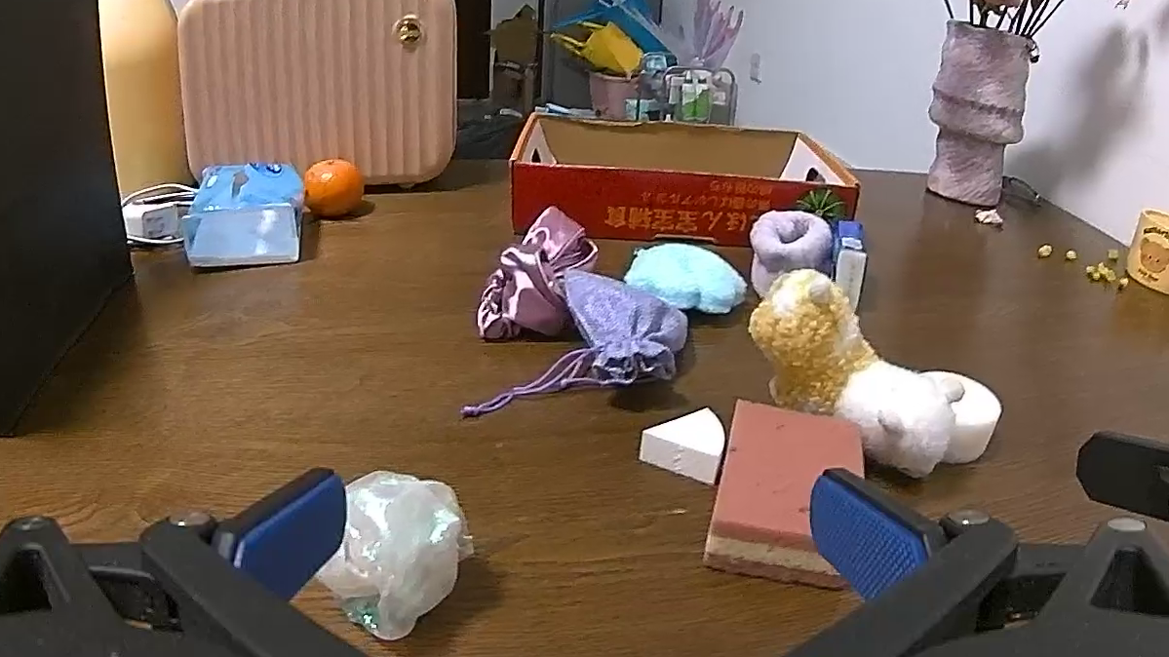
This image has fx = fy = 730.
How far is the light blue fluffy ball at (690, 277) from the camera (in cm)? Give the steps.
True size: about 8.6 cm
Edge pixels: (637, 253), (742, 301)
Apparent size = sqrt((742 - 637)^2 + (301 - 253)^2) = 115 px
Depth = focal length * true size / apparent size = 730 * 8.6 / 115 = 54.6 cm
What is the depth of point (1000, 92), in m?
0.80
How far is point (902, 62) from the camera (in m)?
1.38
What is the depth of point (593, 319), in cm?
44.8
